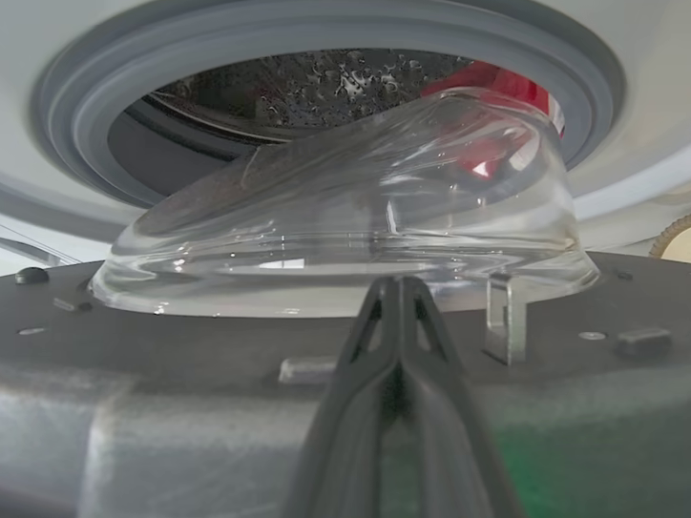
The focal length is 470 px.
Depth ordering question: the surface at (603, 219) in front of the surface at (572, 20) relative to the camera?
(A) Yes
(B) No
B
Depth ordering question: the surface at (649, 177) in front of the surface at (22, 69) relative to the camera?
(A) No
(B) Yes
A
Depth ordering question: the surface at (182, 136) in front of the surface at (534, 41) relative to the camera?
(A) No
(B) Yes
A
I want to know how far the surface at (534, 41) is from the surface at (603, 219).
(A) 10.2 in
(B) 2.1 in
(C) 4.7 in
A
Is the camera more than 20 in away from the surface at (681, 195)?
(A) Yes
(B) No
B
